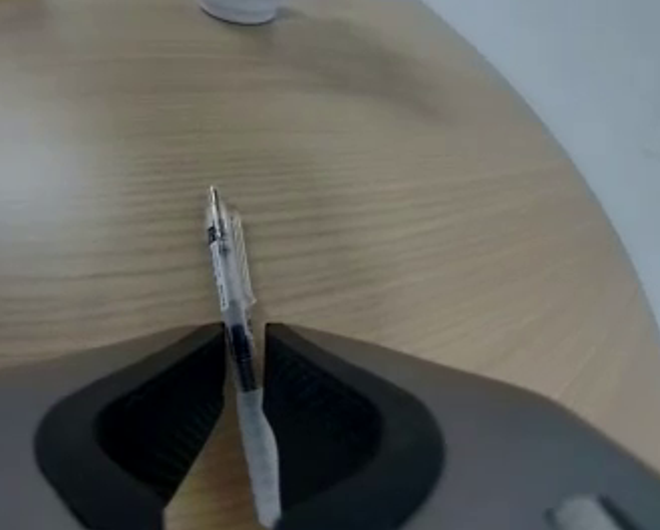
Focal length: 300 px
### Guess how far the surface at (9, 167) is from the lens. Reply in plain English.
The camera sees the surface at (9, 167) at a depth of 3.6 in.

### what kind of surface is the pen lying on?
it's on a light wood-grain tabletop with a curved edge.

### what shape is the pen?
long and thin

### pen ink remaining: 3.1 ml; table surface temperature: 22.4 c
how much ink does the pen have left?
the pen has 3.1 ml of ink left.

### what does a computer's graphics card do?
it handles the work of drawing images and video for the screen.

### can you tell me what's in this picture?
a black and grey gripper is reaching around a clear pen on a wooden table, with the bottom of a white object near the top edge.

